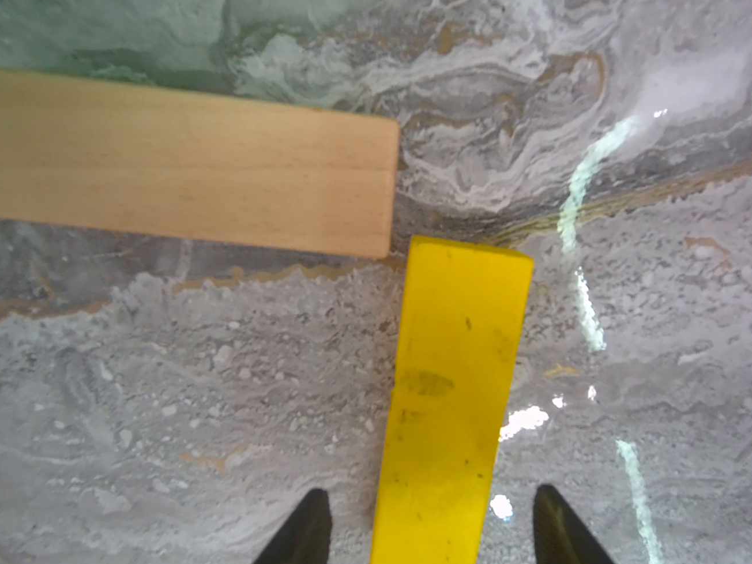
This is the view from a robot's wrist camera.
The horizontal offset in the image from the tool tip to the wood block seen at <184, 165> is 5.4 cm to the left.
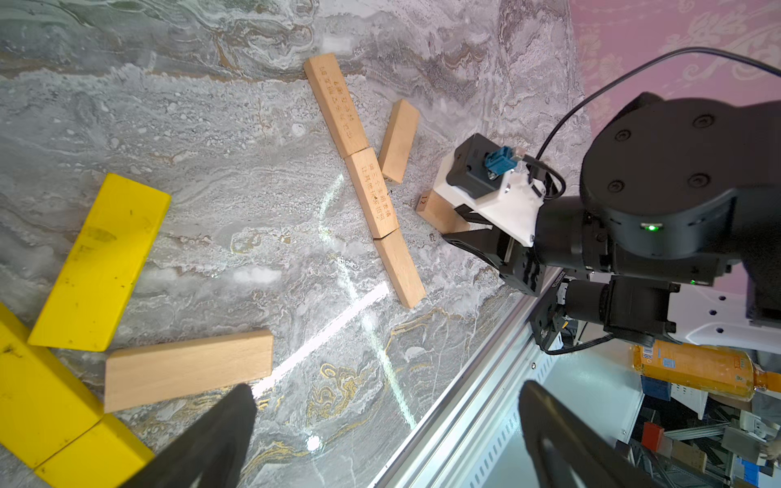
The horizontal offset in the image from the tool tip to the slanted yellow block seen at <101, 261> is 15.8 cm to the left.
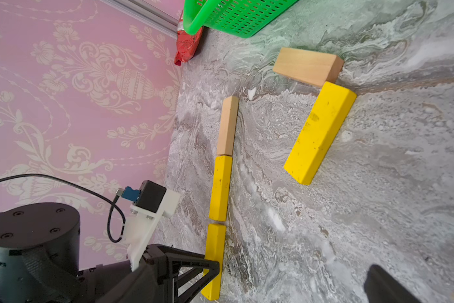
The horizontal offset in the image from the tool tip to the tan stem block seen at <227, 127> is 4.9 cm to the left.
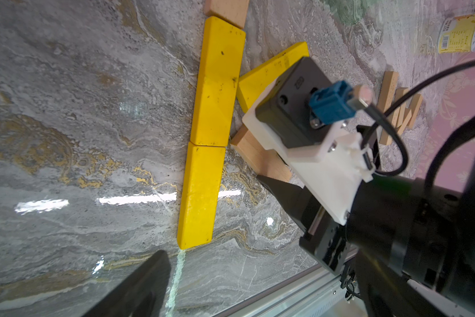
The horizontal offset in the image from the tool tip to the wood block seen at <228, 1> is 2.5 cm to the left.
